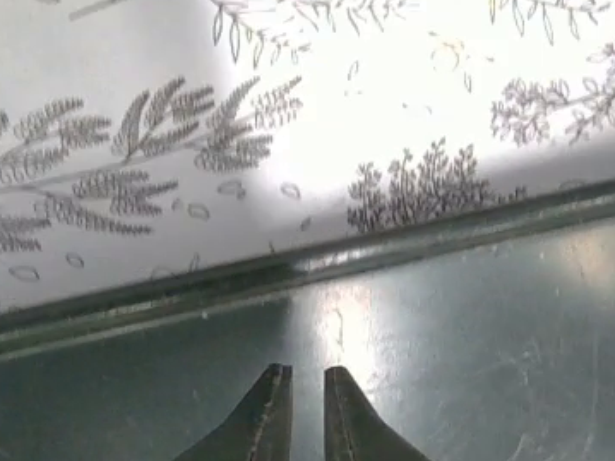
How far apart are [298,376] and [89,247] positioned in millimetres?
67

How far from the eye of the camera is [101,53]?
167mm

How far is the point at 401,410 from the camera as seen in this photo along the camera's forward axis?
193 mm

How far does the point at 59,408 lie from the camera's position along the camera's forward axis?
179 millimetres

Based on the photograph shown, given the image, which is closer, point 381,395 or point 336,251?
point 336,251

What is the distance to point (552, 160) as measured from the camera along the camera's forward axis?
18.7cm

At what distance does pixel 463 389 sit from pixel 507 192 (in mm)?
59

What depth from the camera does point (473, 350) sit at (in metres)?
0.19

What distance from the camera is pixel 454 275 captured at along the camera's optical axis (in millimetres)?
188

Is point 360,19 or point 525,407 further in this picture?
point 525,407

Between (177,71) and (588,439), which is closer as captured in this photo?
(177,71)

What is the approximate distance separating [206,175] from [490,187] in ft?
0.26

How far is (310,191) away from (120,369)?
0.07m

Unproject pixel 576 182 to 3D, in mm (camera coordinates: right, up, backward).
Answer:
(76, 13, -189)

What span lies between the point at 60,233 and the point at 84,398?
45 mm

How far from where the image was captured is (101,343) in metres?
0.18

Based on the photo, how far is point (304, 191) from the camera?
0.588ft

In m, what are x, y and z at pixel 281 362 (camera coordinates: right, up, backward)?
(-0.007, -0.037, -0.185)

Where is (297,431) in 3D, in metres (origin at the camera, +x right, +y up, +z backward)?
(-0.003, -0.058, -0.190)

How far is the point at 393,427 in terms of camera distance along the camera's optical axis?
194mm

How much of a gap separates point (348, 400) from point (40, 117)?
0.349 ft
